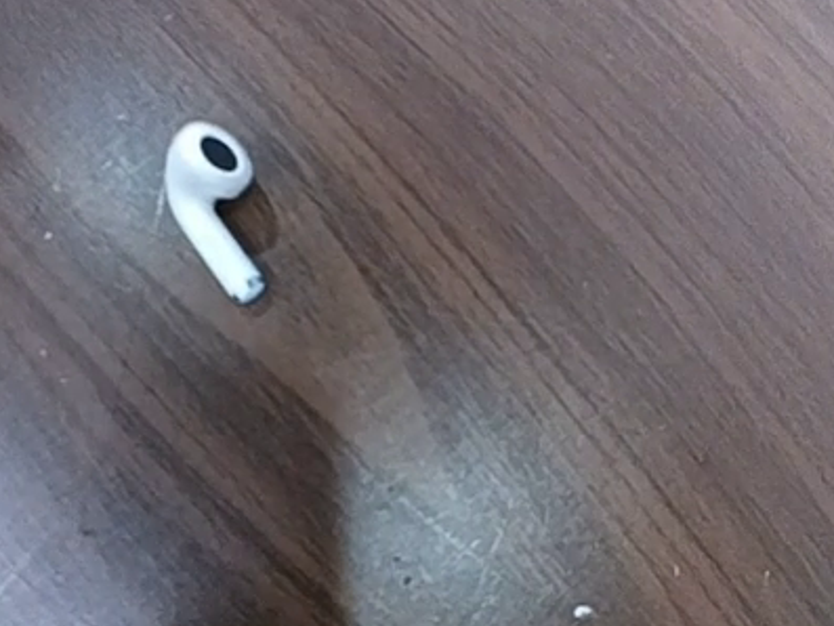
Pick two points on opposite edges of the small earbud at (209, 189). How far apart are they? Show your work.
Actual size ≈ 2.7 cm
Endpoints: (203, 123), (218, 282)
Size in the image = √((218 - 203)² + (282 - 123)²) = 160 px
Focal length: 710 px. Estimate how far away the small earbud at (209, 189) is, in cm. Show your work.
Depth = focal length × actual size / size in the image = 710 × 2.7 / 160 = 12.0 cm
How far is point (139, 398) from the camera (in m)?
0.117
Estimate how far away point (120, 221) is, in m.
0.123
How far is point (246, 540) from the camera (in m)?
0.113
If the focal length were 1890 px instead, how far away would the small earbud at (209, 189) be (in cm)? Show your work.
Depth = focal length × actual size / size in the image = 1890 × 2.7 / 160 = 31.9 cm
